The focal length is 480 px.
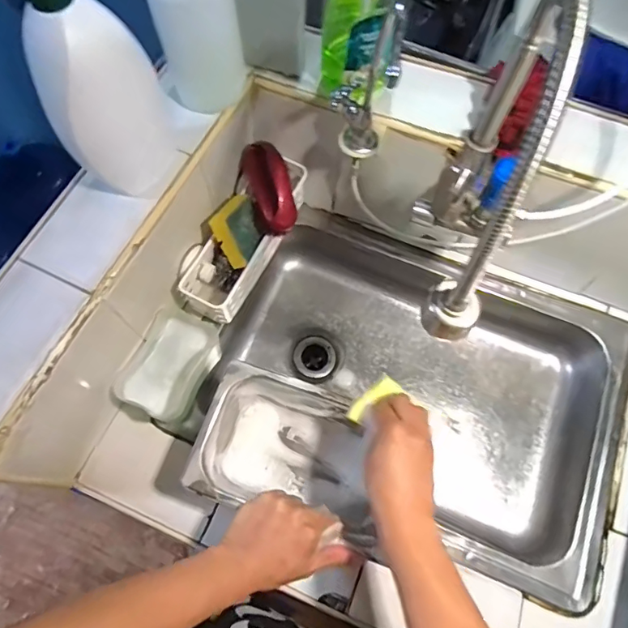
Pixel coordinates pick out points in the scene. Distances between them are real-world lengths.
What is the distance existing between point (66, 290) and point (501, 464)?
657 mm

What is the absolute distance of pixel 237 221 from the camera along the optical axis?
0.628 m

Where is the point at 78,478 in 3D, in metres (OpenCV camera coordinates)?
(-0.309, 0.216, 0.622)

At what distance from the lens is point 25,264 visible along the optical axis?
49.6 cm

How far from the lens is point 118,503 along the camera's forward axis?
625 millimetres

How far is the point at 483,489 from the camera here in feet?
2.397

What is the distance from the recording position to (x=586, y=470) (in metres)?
0.659

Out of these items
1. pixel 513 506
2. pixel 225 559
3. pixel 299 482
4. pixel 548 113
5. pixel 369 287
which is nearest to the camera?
pixel 548 113

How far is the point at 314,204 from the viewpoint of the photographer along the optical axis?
30.16 inches

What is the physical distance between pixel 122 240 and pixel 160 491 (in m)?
0.335

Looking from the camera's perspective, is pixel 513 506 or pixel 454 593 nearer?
pixel 454 593

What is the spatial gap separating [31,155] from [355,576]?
1459 millimetres

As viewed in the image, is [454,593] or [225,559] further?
[225,559]

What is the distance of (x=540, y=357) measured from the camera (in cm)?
79.9

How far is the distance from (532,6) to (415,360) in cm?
73.8

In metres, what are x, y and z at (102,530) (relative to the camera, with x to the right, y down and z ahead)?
(-0.595, 0.608, 1.335)

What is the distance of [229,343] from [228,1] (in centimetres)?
46.8

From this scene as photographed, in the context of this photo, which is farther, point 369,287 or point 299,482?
point 369,287

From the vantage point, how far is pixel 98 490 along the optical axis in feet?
2.047

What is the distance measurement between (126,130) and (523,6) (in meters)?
0.859

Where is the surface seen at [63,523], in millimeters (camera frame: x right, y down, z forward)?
(-711, 593, 1346)

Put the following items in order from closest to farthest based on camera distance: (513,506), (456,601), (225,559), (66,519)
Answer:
(456,601) → (225,559) → (513,506) → (66,519)

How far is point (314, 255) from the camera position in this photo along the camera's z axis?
2.754 ft
